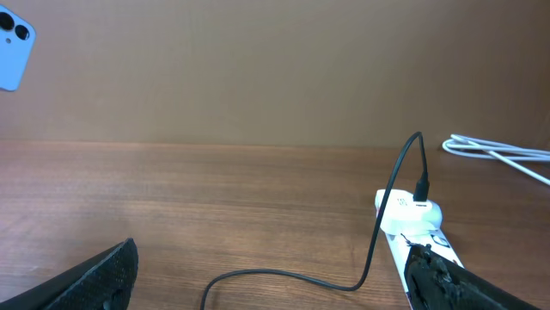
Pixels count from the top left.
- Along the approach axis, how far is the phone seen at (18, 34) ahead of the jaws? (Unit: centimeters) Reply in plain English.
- For the fingertips to be even with the phone seen at (18, 34), the arm must advance 20 cm.
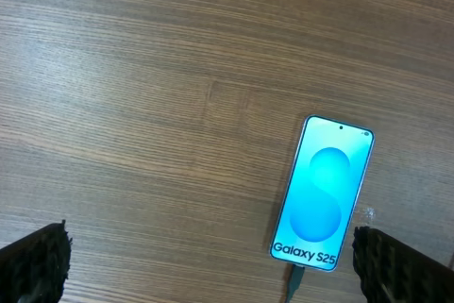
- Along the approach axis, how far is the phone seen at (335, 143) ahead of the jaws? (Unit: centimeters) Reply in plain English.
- For the fingertips to be even with the phone seen at (335, 143), the arm must advance 19 cm.
